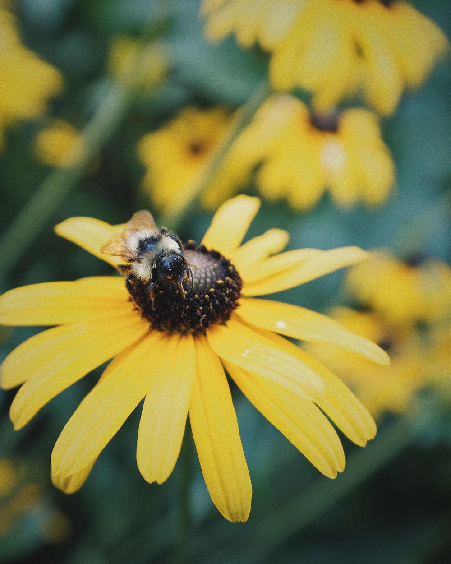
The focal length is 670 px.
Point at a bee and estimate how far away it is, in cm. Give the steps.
Pixel: (149, 254)
Edge pixels: (123, 230), (184, 290)
Size in pixels = √((184 - 123)² + (290 - 230)²) = 86 px
Real size ≈ 1.4 cm
Depth = focal length × real size / size in pixels = 670 × 1.4 / 86 = 10.9 cm
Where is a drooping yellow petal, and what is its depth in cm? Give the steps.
Pixel: (218, 436)
Edge pixels: (200, 335), (235, 521)
Size in pixels = √((235 - 200)² + (521 - 335)²) = 189 px
Real size ≈ 2.6 cm
Depth = focal length × real size / size in pixels = 670 × 2.6 / 189 = 9.2 cm
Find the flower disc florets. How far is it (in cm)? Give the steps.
Pixel: (198, 293)
Edge pixels: (141, 316), (237, 273)
Size in pixels = √((237 - 141)² + (316 - 273)²) = 105 px
Real size ≈ 1.7 cm
Depth = focal length × real size / size in pixels = 670 × 1.7 / 105 = 10.8 cm
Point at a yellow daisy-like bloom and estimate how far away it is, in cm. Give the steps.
Pixel: (318, 154)
Edge pixels: (240, 135), (393, 173)
Size in pixels = √((393 - 240)² + (173 - 135)²) = 158 px
Real size ≈ 4.9 cm
Depth = focal length × real size / size in pixels = 670 × 4.9 / 158 = 20.8 cm
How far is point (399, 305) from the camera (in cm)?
22.9
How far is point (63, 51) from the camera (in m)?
0.226
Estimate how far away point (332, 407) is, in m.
0.095
